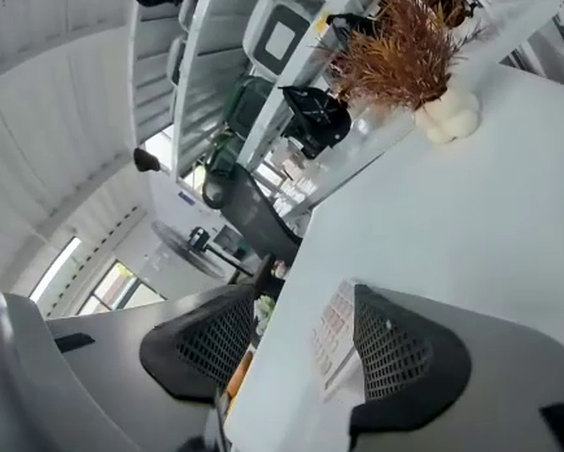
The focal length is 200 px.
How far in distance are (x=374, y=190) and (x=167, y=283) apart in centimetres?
422.5

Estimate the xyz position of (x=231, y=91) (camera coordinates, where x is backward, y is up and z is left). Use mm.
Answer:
(-786, 625, 252)

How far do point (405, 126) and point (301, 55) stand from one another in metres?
0.381

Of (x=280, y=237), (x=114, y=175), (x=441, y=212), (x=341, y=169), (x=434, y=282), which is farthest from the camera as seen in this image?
(x=114, y=175)

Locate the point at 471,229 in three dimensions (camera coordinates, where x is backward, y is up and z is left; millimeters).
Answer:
(-160, -12, -202)

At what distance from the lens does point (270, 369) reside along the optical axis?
329 millimetres

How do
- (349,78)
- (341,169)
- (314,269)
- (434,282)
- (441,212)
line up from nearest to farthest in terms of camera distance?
(434,282) → (441,212) → (349,78) → (314,269) → (341,169)

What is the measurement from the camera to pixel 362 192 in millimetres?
440

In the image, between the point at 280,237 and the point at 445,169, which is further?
the point at 280,237

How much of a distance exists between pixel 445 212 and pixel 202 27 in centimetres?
90.9

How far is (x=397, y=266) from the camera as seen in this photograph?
0.235m

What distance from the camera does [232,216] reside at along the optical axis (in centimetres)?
109.6

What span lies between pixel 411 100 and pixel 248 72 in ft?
4.221

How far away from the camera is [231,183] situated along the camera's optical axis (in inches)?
35.51

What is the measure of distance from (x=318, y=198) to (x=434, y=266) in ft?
2.430

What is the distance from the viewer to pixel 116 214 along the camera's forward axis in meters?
3.265

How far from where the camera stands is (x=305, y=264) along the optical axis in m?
0.486

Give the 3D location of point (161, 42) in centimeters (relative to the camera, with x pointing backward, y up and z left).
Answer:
(-73.1, 99.9, 71.9)

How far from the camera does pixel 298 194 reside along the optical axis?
1.118 metres

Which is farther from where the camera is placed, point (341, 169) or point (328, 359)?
point (341, 169)

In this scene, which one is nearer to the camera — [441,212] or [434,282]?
[434,282]

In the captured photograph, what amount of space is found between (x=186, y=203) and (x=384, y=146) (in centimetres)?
445.3

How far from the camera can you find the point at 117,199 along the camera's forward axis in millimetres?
3008
